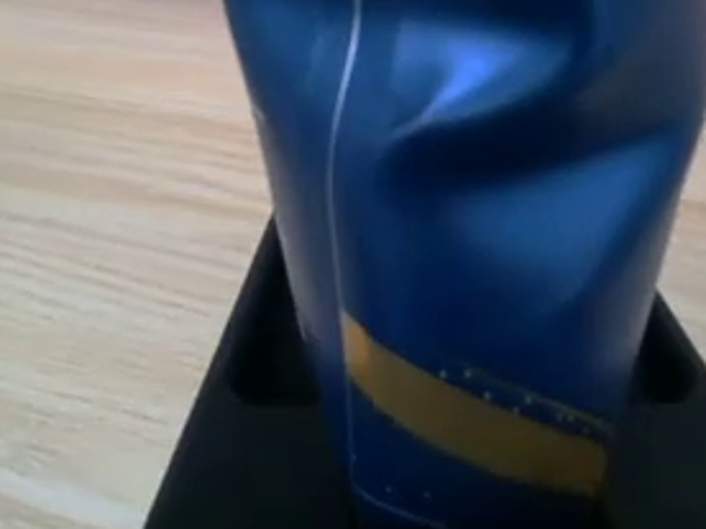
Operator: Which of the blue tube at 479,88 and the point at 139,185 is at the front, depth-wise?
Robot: The blue tube at 479,88
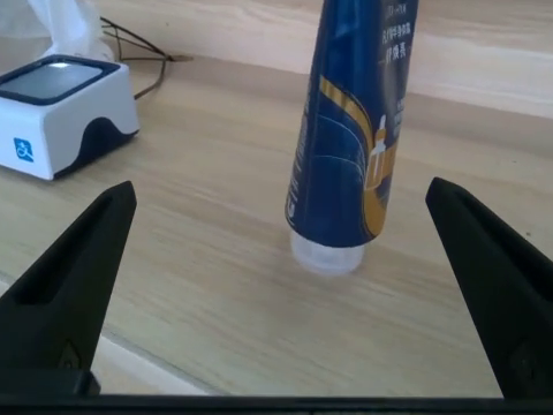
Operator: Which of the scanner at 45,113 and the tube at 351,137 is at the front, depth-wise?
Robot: The tube
